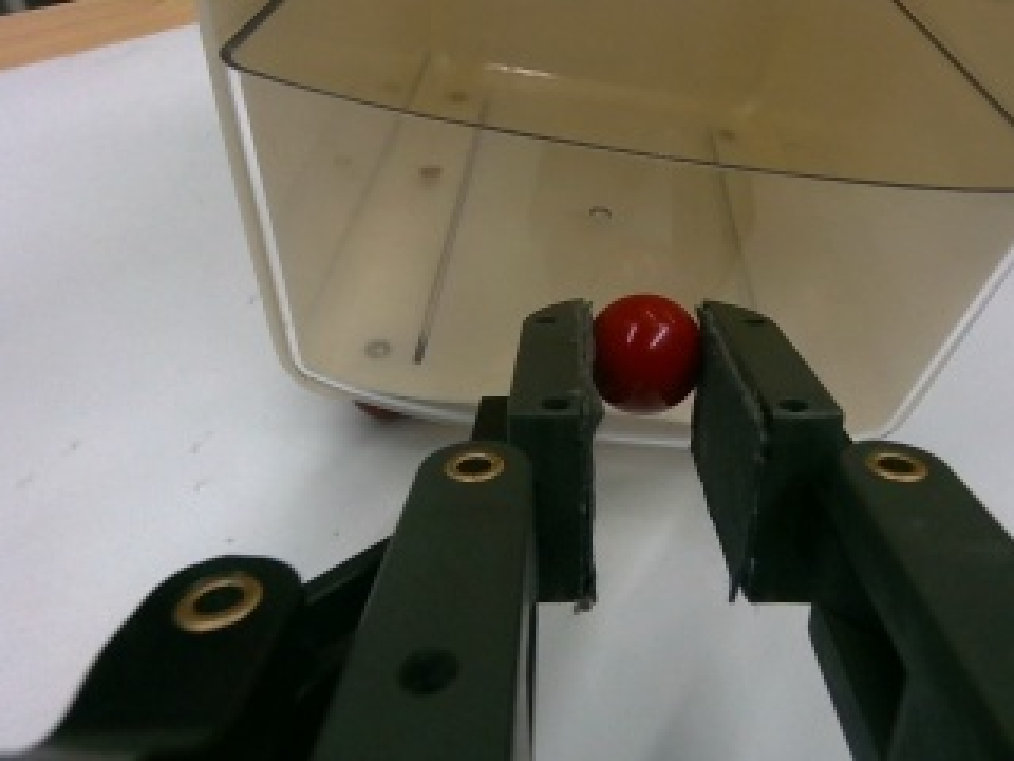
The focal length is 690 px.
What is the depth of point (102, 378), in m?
0.15
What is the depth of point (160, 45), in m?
0.27
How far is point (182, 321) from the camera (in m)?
0.17
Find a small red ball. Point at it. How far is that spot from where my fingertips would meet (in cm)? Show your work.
Where the fingertips would meet: at (626, 351), depth ≈ 10.8 cm
Small red ball: at (644, 328), depth ≈ 10.3 cm
Ahead = object depth - fingertip depth = 10.3 - 10.8 = -0.5 cm
Right of the fingertips ≈ 0.3 cm
Down from the fingertips ≈ -0.3 cm
Total distance = √(ahead² + right² + down²) = √((-0.5)² + 0.3² + (-0.3)²) = 0.7 cm
